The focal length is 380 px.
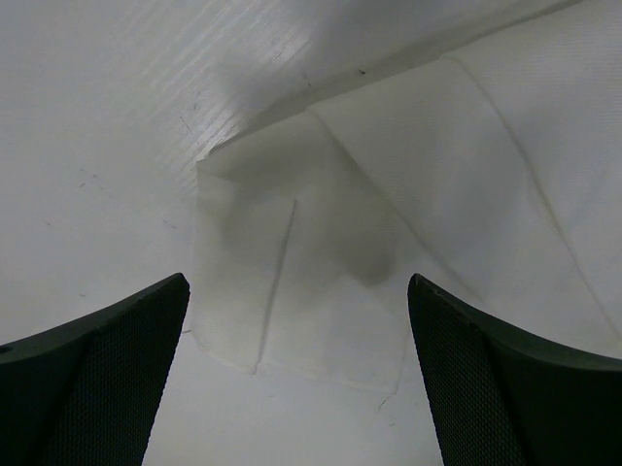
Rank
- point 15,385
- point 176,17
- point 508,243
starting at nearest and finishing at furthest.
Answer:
point 15,385, point 176,17, point 508,243

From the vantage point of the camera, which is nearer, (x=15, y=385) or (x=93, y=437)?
(x=15, y=385)

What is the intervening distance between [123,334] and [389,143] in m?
0.12

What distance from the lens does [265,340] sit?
0.21 meters

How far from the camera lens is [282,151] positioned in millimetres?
162

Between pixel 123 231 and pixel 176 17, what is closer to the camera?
pixel 176 17

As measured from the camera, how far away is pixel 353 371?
0.22m

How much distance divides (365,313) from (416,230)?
53mm

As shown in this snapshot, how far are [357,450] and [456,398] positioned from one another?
0.619ft

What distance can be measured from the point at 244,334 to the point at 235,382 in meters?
0.04

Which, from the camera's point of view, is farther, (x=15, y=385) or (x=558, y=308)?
(x=558, y=308)

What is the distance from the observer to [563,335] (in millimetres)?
196

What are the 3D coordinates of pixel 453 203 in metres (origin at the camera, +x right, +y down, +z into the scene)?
(0.062, -0.015, 0.167)

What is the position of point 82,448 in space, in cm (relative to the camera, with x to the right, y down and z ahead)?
(-4.9, 4.5, 8.1)

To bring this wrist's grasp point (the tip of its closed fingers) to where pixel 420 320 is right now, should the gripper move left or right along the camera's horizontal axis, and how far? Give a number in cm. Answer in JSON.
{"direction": "right", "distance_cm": 4.3}

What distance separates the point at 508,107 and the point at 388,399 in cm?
17.3

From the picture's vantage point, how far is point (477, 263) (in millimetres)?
180

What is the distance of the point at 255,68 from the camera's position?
14.7 cm

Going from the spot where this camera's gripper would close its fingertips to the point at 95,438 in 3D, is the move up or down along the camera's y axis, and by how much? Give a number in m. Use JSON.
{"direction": "down", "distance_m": 0.029}

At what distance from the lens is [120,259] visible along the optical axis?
0.19m

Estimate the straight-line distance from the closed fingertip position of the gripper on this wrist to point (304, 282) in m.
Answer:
0.04

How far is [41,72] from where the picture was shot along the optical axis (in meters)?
0.15

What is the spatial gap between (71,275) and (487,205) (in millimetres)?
210

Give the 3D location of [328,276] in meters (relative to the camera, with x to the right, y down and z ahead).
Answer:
(0.009, 0.020, 0.190)

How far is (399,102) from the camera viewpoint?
14.9 cm

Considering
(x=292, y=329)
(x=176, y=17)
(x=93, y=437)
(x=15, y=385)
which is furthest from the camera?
(x=292, y=329)

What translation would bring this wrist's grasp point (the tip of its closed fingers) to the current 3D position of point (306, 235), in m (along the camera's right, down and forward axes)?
(0.004, -0.017, 0.030)
